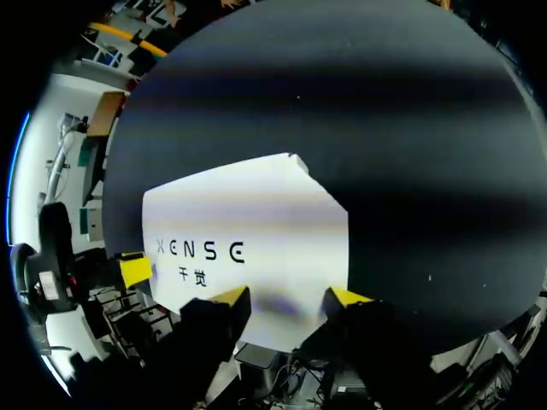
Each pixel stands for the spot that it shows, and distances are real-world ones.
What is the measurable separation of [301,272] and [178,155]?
0.225m

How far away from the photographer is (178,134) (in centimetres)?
21.0

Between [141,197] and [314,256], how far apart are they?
1.052 feet

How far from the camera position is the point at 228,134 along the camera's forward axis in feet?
0.578

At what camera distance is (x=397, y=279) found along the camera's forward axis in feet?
0.402

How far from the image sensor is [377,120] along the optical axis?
12.5cm

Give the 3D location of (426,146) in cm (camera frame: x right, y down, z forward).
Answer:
(12.3, -6.4, 11.1)

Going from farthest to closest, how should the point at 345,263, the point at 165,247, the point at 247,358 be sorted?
the point at 247,358
the point at 165,247
the point at 345,263

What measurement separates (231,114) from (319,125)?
0.107 m

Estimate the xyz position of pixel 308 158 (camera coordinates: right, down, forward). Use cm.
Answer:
(2.0, -5.2, 14.7)

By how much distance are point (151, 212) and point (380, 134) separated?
0.830 feet

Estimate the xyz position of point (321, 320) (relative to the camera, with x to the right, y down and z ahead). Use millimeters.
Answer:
(26, 74, 113)

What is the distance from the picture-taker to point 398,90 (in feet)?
0.374

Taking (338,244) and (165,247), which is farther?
(165,247)

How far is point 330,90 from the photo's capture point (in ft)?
0.452

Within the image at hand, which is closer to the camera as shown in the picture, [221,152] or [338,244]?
[338,244]

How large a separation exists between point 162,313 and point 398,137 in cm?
223.3

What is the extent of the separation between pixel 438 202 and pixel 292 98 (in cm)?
16.8

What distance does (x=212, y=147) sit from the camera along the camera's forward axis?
0.605 feet

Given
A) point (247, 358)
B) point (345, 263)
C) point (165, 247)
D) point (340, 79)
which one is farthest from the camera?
point (247, 358)

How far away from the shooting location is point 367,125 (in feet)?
0.423

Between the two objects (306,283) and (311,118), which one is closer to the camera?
(306,283)

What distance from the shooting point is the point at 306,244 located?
4.50 inches
